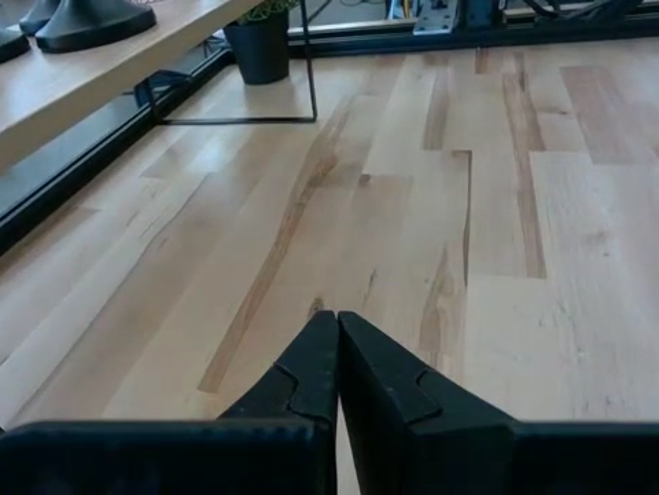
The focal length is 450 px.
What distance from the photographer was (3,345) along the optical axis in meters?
0.267

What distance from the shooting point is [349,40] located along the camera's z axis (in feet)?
2.075

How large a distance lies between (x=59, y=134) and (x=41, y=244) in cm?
23.3

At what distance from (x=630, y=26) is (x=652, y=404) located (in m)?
0.522

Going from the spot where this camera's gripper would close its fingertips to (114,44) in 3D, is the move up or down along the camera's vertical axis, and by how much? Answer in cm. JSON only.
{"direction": "up", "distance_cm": 12.8}

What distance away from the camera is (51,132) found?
0.163 meters

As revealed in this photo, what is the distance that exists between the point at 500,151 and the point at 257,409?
1.221 feet

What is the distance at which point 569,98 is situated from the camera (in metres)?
0.447

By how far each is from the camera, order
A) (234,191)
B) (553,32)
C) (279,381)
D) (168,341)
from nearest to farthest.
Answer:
(279,381) → (168,341) → (234,191) → (553,32)

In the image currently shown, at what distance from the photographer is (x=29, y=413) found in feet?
0.744

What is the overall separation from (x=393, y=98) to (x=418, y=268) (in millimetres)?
281

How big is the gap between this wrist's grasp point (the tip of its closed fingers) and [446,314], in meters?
0.158

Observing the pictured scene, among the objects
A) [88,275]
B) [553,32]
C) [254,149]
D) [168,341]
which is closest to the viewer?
[168,341]

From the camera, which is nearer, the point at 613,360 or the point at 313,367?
the point at 313,367

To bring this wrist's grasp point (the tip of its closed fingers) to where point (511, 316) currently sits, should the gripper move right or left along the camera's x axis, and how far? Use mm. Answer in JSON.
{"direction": "right", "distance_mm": 97}

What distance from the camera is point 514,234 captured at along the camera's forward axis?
30.0cm

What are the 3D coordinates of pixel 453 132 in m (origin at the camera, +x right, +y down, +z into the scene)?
(0.113, -0.106, 0.420)

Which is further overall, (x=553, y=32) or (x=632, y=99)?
(x=553, y=32)

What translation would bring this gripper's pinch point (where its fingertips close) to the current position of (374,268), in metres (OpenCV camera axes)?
(0.026, -0.006, 0.179)

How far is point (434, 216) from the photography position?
32.6cm

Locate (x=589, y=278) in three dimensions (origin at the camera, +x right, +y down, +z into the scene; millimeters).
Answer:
(148, 18, 265)

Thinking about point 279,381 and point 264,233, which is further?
point 264,233

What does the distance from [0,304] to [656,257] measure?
0.427m

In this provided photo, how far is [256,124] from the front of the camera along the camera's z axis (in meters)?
0.491

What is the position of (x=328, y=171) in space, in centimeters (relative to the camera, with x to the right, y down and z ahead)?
(-0.1, -6.7, 39.2)

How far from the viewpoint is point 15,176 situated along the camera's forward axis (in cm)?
42.1

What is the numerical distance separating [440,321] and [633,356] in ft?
0.296
